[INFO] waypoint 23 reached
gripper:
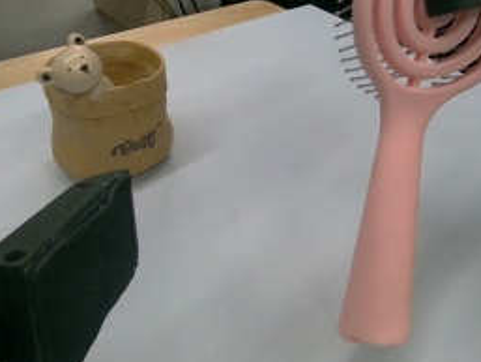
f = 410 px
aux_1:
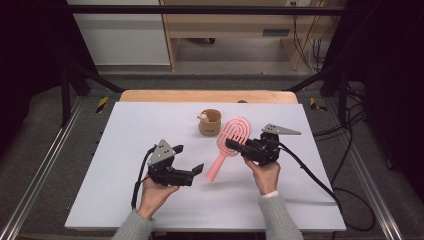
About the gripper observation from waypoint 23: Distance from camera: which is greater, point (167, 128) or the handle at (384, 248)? Point (167, 128).
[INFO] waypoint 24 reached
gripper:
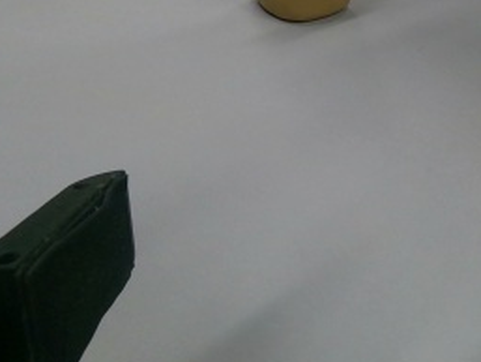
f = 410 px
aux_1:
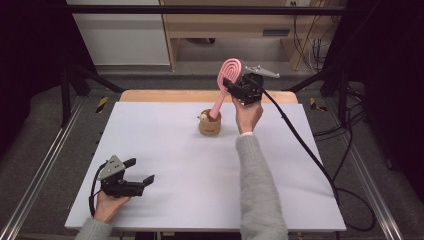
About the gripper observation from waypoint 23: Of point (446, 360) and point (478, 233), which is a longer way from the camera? Point (478, 233).
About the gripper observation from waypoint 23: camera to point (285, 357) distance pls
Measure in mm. 215 mm.
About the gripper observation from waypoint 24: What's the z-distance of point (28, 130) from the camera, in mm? 219 mm.
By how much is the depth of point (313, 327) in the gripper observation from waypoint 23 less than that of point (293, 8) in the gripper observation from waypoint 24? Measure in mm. 75 mm.
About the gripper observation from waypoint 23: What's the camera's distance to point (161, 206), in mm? 287 mm.
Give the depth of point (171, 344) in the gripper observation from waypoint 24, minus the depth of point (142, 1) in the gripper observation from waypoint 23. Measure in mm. -1450 mm.
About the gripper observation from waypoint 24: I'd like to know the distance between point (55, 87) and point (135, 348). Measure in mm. 170 mm.
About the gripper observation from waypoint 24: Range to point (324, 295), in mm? 156 mm.
